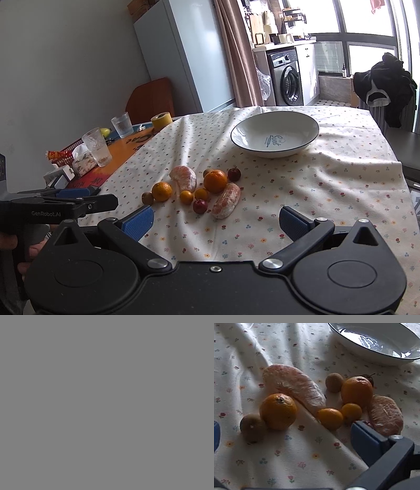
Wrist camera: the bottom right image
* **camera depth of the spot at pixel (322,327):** 18.3 inches
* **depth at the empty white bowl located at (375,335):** 19.0 inches
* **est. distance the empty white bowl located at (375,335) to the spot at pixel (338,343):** 4.2 inches
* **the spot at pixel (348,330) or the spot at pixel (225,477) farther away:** The spot at pixel (348,330)
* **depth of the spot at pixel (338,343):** 16.9 inches
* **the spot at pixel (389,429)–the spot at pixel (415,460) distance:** 7.1 inches
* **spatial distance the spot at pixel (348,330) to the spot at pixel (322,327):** 2.1 inches
